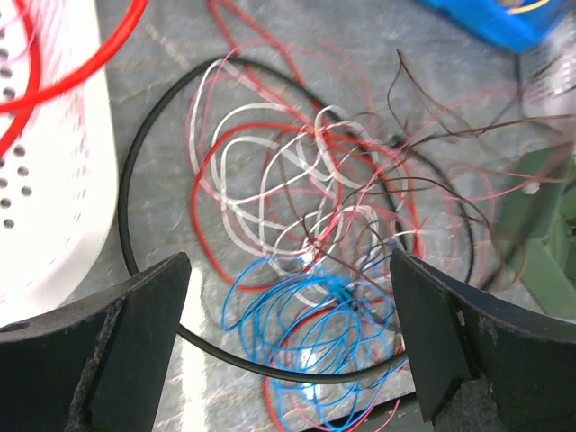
the white basket at pixel (58, 180) lateral displacement	Left by 14 cm
the white basket at pixel (58, 180) distance along gripper axis	7 cm
